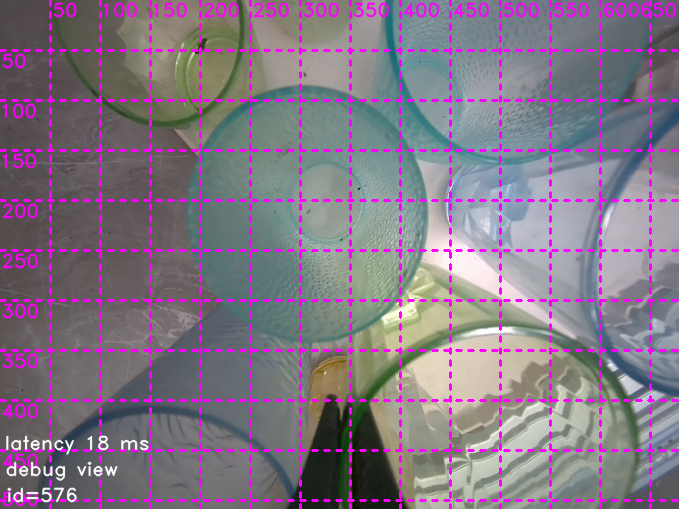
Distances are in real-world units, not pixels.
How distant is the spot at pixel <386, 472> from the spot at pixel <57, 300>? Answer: 11.1 inches.
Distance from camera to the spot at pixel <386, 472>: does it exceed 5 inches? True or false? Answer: False.
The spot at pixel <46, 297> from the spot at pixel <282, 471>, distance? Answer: 10.0 inches.
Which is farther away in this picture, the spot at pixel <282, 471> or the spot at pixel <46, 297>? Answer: The spot at pixel <46, 297>.
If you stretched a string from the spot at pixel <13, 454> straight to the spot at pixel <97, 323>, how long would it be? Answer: 6.1 inches.
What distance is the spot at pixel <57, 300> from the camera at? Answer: 9.0 inches.
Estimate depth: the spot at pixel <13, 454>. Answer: 10.4 inches.
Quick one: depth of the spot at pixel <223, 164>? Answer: 3.6 inches.
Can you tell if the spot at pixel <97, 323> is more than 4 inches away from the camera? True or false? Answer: True.
